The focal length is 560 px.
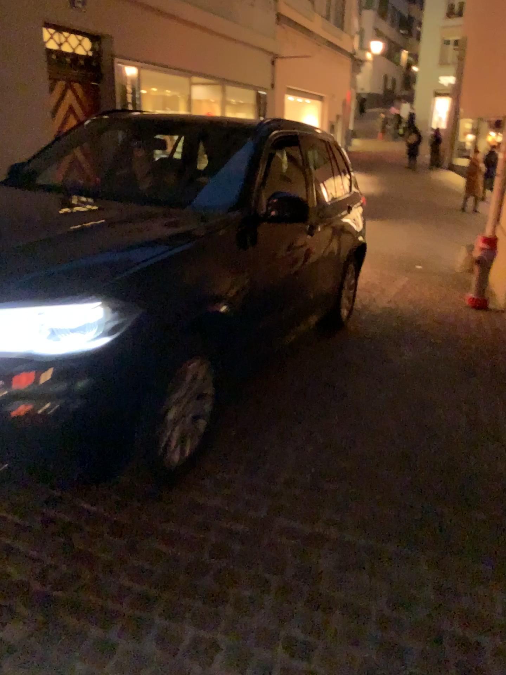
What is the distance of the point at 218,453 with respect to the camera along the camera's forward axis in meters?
2.79

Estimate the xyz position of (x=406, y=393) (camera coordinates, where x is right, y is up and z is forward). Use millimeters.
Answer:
(991, -404, 3576)

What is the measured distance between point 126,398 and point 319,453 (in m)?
1.13

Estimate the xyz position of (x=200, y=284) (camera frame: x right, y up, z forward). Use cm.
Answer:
(-22, 20, 242)

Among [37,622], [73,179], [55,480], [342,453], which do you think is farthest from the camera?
[73,179]

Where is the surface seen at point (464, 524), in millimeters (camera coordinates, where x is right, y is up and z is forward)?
(831, -763, 2178)

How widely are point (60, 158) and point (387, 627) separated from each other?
11.1ft

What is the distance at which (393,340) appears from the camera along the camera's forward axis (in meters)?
4.66

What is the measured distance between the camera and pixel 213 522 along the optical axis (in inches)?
88.5

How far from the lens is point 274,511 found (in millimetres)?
2309

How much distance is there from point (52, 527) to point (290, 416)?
1474 mm

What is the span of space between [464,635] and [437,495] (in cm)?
78

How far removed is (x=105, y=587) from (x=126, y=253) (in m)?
1.23

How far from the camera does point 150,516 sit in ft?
7.48

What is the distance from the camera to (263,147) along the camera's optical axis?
3.30m

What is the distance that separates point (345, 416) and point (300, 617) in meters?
1.59

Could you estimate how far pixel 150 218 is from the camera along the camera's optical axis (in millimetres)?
2625

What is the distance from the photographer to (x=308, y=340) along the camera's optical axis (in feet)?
15.3

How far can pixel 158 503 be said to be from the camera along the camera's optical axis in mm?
2373

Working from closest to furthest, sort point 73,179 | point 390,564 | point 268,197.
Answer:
point 390,564 < point 268,197 < point 73,179

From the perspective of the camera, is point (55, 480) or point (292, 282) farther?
point (292, 282)

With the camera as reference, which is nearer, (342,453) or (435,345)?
(342,453)

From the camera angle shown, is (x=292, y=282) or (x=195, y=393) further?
(x=292, y=282)
